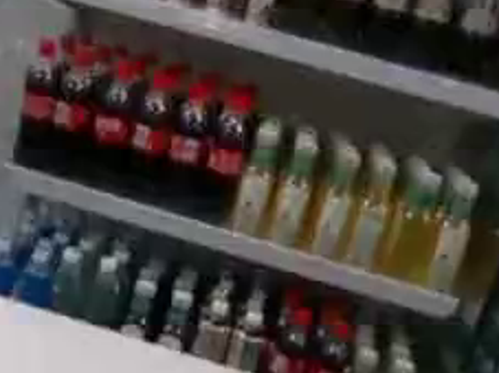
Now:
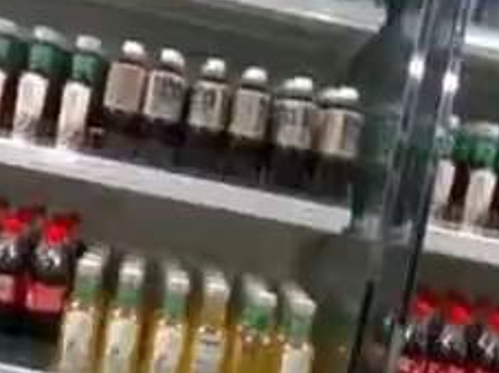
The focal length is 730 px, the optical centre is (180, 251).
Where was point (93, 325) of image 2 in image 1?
[266, 190]
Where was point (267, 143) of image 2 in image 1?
[450, 28]
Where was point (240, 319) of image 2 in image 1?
[404, 196]
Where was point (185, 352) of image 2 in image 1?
[349, 222]
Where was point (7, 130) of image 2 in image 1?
[202, 3]
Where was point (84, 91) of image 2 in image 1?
out of view
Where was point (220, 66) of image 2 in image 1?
out of view
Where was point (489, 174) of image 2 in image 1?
out of view
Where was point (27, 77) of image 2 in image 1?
out of view
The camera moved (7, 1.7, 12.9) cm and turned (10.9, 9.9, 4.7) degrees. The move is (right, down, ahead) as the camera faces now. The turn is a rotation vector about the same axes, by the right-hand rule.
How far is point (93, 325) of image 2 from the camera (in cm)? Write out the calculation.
Match in image 1: (266, 190)
Lens distortion: small
Without the rotation = (266, 190) rotated by (-10.9, -9.9, -4.7) degrees = (140, 328)
Disparity in x = 140 − 93 = 47 px
Pixels from centre = 140 − 180 = -40 px
Depth = (focal length × move right − pixels from centre × move ahead) ÷ disparity = (730 × 7 − (-40) × 12.9) ÷ 47 = (5110 − (-516)) ÷ 47 = 5626 ÷ 47 = 119.7 cm
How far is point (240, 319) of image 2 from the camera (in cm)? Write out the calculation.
Match in image 1: (404, 196)
Lens distortion: small
Without the rotation = (404, 196) rotated by (-10.9, -9.9, -4.7) degrees = (272, 322)
Disparity in x = 272 − 240 = 32 px
Pixels from centre = 272 − 180 = 92 px
Depth = (focal length × move right − pixels from centre × move ahead) ÷ disparity = (730 × 7 − 92 × 12.9) ÷ 32 = (5110 − 1186.8) ÷ 32 = 3923.2 ÷ 32 = 122.6 cm
